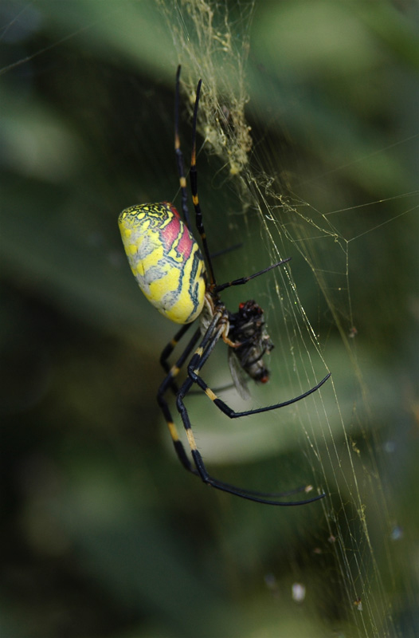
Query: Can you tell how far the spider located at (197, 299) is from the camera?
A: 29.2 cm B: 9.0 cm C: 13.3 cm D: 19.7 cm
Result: B
